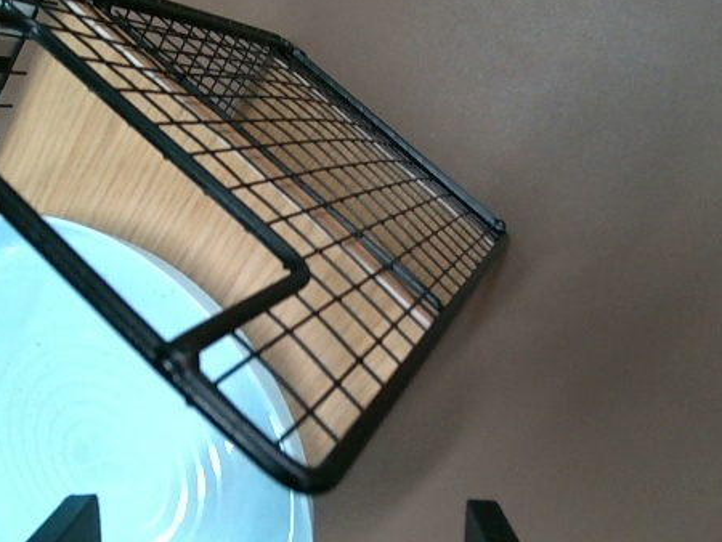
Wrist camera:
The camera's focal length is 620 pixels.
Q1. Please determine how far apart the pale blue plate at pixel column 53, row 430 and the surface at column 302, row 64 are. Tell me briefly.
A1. My estimate is 21.6 centimeters.

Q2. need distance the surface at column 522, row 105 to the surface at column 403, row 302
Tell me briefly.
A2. I'd say 17.2 centimeters.

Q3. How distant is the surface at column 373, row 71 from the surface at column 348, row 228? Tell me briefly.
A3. 16.7 centimeters or so.

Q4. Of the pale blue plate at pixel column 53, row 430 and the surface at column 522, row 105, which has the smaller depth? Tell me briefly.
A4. That's the pale blue plate at pixel column 53, row 430.

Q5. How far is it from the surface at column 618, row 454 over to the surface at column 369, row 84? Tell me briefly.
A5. Roughly 23.2 centimeters.

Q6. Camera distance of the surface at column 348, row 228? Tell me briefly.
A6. It's roughly 18.5 centimeters from the lens.

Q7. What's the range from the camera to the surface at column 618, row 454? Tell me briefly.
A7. Estimated at 32.5 centimeters.

